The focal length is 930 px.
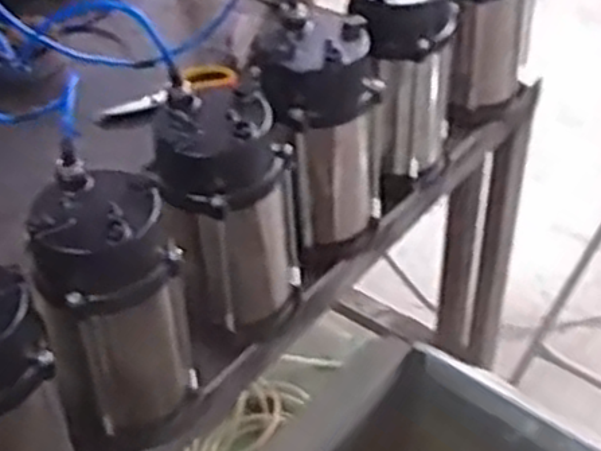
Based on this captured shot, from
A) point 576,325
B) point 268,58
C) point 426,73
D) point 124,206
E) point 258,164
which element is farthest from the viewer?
point 576,325

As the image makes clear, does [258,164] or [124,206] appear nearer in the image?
[124,206]

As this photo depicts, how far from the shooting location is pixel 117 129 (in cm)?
131.6

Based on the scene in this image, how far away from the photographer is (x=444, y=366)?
3.196ft

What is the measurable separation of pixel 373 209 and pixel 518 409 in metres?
0.274

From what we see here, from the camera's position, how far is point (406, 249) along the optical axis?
6.958ft

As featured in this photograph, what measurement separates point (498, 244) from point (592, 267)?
0.633 meters

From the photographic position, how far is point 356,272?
1.103 metres

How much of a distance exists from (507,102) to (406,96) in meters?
0.217

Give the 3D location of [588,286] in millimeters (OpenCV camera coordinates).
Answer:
(620, 131, 2046)

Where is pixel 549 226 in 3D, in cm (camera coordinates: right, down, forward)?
(58.9, 0.3, 224.6)

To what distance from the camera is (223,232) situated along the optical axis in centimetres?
87.1

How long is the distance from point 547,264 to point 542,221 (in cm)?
13.0

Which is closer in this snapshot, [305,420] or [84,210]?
[84,210]

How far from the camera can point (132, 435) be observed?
34.00 inches

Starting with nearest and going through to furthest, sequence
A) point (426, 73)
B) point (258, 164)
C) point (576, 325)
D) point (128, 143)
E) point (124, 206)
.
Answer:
1. point (124, 206)
2. point (258, 164)
3. point (426, 73)
4. point (128, 143)
5. point (576, 325)

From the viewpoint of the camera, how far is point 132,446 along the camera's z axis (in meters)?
0.863

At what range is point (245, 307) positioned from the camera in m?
0.937

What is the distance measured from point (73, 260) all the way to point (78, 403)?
0.163m

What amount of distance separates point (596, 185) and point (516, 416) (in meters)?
1.487

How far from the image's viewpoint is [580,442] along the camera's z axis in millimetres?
905

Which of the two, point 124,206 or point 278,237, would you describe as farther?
point 278,237

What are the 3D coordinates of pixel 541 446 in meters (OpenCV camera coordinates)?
(0.237, 0.218, 0.931)
